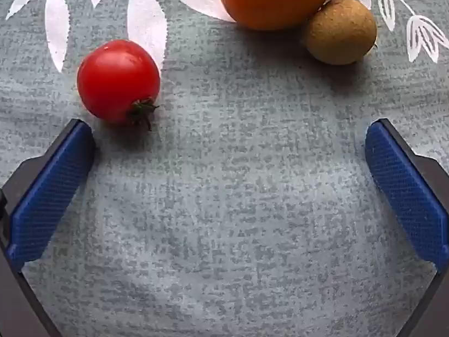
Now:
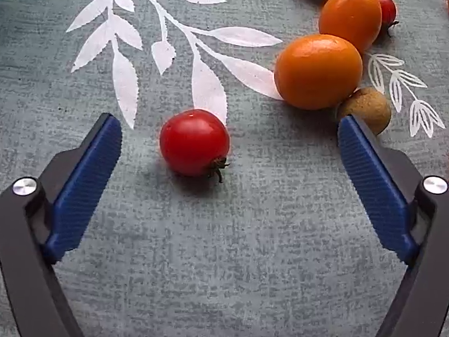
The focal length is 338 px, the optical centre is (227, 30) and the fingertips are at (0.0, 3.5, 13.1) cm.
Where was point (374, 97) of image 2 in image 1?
[348, 7]
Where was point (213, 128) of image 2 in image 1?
[137, 61]
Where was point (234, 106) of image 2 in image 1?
[175, 34]
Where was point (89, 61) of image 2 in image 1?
[24, 5]
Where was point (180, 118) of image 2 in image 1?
[100, 51]
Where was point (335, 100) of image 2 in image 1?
[301, 15]
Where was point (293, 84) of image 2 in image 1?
out of view
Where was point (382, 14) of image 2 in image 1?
out of view
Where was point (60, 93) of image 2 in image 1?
out of view
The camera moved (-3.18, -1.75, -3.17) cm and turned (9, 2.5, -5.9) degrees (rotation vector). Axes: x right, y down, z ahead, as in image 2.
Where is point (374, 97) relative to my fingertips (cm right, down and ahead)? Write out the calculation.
Match in image 1: (348, 7)
Lens distortion: too large to triangulate
Estimated depth: about 15.1 cm
Right of the camera: about 7.1 cm
Down from the camera: about 3.3 cm
Offset = (right, down, depth) - fingertips = (7.1, 3.3, 15.1) - (0.0, 3.5, 13.1) = (7.1, -0.2, 2.0) cm
Between the fingers? no
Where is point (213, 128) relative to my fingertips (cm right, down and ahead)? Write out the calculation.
Match in image 1: (137, 61)
Lens distortion: small
With the camera's turn undone = (137, 61) rotated by (-9, -2.5, 5.9) degrees = (113, 106)
Shift in x = 113 - 213 = -100 px
Pixels from centre = 113 - 227 = -114 px
Depth = (focal length * move right - pixels from centre * move ahead) / shift = (338 * (-3.18) - (-114) * (-3.17)) / (-100) = (-1074.84 - 361.38) / (-100) = -1436.22 / (-100) = 14.4 cm
Right of the camera: about -0.6 cm
Down from the camera: about 4.3 cm
Offset = (right, down, depth) - fingertips = (-0.6, 4.3, 14.4) - (0.0, 3.5, 13.1) = (-0.6, 0.8, 1.3) cm
Between the fingers? maybe
